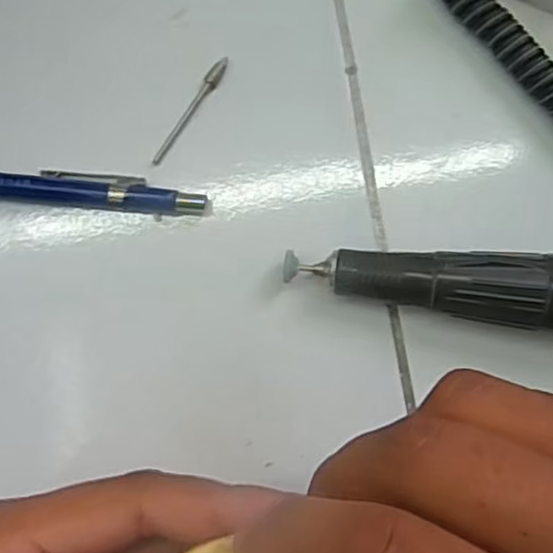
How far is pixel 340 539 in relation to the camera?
0.123 m

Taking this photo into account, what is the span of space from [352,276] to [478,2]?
0.356 ft

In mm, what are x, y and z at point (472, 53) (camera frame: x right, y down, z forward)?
(73, -83, 237)

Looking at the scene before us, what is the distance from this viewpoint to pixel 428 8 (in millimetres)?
240

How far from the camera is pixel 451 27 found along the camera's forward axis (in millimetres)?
239

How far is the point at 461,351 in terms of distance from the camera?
23.3 cm

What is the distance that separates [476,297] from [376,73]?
9.1cm

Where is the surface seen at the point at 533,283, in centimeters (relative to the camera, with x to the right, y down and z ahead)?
(8.4, 0.2, 20.6)

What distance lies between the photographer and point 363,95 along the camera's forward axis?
0.787 feet

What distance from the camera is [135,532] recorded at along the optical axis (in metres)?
0.177

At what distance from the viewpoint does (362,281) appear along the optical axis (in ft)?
0.719

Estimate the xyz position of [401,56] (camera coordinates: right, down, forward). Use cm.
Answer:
(4.7, -8.2, 24.0)

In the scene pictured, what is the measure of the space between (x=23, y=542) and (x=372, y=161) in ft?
0.520

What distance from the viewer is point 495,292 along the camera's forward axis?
20.9cm

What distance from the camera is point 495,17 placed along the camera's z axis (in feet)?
0.745
